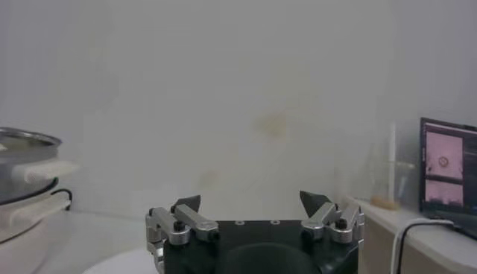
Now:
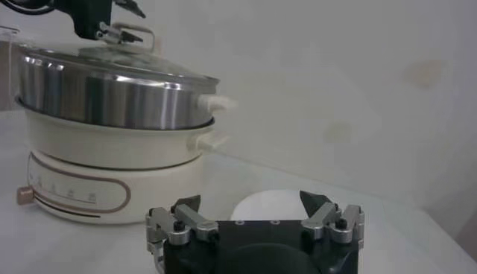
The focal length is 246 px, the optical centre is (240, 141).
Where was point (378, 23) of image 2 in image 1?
[232, 84]
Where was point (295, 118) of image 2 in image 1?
[169, 169]
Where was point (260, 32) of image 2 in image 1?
[129, 89]
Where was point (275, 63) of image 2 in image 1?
[145, 118]
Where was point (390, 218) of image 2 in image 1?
hidden
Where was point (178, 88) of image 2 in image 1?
out of view
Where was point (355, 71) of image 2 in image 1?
[218, 124]
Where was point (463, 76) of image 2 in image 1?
[300, 126]
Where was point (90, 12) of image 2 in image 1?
out of view
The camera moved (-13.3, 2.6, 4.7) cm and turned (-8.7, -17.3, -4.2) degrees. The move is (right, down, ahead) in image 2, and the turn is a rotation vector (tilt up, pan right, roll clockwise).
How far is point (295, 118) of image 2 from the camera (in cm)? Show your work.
Same point in image 1: (169, 169)
Lens distortion: small
With the camera's turn undone = (169, 169) rotated by (8.7, 17.3, 4.2) degrees = (245, 129)
Shift in x = 245 - 295 = -50 px
Pixels from centre = 245 - 240 = 5 px
Depth = (focal length * move right - pixels from centre * move ahead) / shift = (246 * (-13.3) - 5 * 4.7) / (-50) = (-3271.8 - 23.5) / (-50) = -3295.3 / (-50) = 65.9 cm
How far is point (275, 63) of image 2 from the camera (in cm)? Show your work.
Same point in image 1: (145, 118)
Lens distortion: small
With the camera's turn undone = (145, 118) rotated by (8.7, 17.3, 4.2) degrees = (225, 78)
Shift in x = 225 - 275 = -50 px
Pixels from centre = 225 - 240 = -15 px
Depth = (focal length * move right - pixels from centre * move ahead) / shift = (246 * (-13.3) - (-15) * 4.7) / (-50) = (-3271.8 - (-70.5)) / (-50) = -3201.3 / (-50) = 64.0 cm
